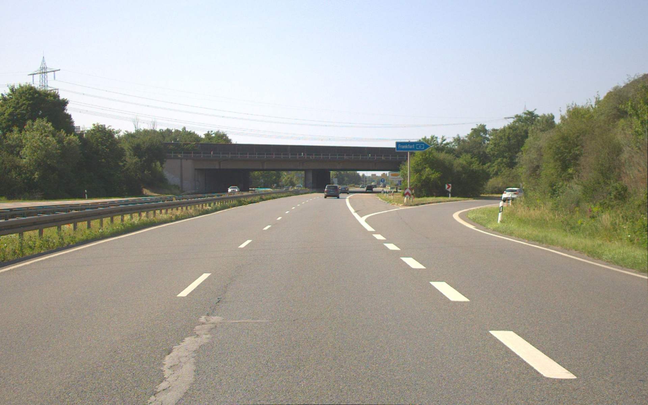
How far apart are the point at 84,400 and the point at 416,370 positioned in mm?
2900

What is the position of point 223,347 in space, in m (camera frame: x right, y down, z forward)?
(-0.92, 1.39, 10.80)

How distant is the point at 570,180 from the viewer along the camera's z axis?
54.2m

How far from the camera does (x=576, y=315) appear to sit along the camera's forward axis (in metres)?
14.2

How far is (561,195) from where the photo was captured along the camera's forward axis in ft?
179

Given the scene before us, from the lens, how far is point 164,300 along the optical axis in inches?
593

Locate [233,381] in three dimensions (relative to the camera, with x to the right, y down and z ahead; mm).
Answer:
(-699, 1429, 9091)

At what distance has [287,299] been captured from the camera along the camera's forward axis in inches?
606

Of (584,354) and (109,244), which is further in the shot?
(109,244)

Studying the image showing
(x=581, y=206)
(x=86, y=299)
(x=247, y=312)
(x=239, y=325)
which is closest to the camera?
(x=239, y=325)

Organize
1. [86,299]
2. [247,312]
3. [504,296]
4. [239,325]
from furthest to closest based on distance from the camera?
[504,296], [86,299], [247,312], [239,325]

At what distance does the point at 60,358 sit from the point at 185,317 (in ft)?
10.9

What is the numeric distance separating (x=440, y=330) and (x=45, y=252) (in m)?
14.3

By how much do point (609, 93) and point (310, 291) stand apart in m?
46.6

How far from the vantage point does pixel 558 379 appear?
9336mm

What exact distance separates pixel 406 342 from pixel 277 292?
510 centimetres

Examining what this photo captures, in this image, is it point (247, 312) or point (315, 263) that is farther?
point (315, 263)

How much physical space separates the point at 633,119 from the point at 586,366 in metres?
44.4

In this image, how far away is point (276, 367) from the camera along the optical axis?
9730mm

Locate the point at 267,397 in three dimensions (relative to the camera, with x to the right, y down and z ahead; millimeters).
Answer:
(-393, 1422, 8315)

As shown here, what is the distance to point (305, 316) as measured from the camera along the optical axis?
13.6 meters

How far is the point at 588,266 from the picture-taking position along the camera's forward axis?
23768mm

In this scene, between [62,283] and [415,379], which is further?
[62,283]
